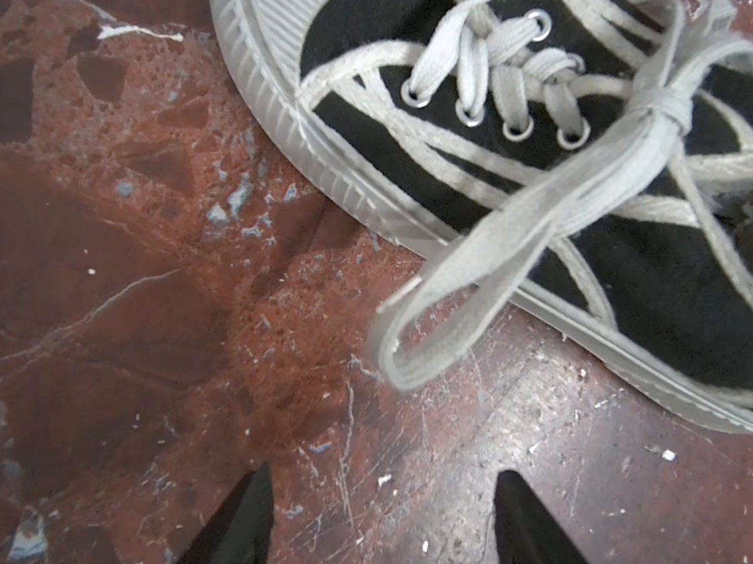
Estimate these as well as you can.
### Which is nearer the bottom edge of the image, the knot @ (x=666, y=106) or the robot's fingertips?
the robot's fingertips

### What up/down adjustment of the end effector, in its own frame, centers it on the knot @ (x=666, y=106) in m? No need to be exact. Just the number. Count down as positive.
-0.07

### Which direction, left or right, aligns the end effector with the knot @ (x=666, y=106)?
right

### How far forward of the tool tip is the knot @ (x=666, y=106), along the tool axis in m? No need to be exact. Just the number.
0.04

